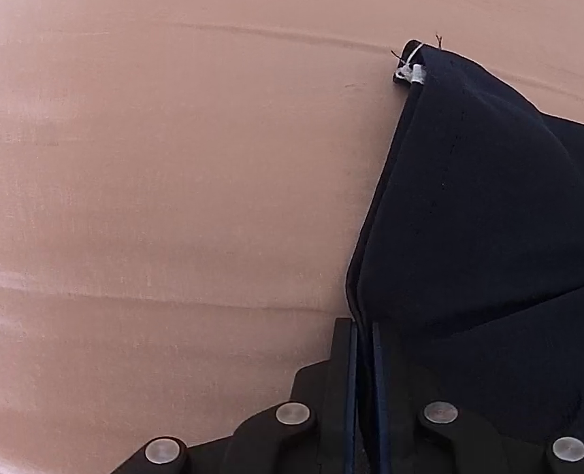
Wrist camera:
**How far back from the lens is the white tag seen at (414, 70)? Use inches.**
roughly 6.4 inches

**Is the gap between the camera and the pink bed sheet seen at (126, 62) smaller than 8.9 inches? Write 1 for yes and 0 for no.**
1

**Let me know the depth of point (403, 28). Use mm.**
roughly 188 millimeters

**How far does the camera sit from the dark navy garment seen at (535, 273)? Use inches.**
roughly 5.6 inches

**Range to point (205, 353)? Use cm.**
roughly 13.3 centimeters

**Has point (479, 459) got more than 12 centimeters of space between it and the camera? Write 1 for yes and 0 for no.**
0

